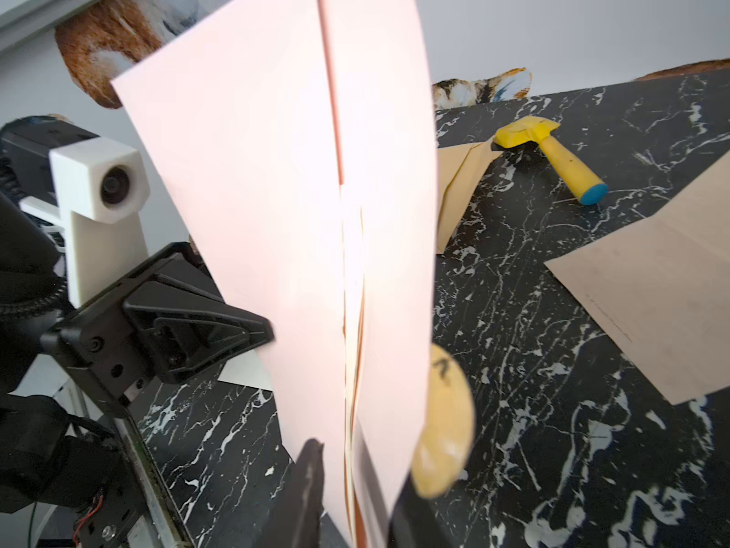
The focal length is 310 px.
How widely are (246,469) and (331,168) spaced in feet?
1.068

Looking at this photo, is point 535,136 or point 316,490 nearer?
point 316,490

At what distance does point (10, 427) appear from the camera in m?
0.281

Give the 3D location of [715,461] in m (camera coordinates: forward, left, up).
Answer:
(0.193, -0.210, -0.105)

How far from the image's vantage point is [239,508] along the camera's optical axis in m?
0.289

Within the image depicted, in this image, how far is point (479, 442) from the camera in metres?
0.244

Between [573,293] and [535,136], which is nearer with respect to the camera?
[573,293]

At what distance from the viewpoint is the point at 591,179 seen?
0.324 metres

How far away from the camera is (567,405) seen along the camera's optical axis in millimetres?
237

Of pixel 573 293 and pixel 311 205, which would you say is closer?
pixel 311 205

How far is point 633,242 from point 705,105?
0.676 ft

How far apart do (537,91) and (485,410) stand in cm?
50.7

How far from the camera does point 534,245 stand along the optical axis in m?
0.333

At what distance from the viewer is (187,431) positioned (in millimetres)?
373

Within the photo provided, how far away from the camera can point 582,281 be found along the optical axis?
0.290 meters

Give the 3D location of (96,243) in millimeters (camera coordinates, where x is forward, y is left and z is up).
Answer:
(153, 140, 15)

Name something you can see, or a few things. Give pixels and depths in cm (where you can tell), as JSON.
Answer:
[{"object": "round yellow seal", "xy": [441, 418]}, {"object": "envelope", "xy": [258, 213], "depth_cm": 13.5}]

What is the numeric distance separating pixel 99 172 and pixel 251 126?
0.079 m
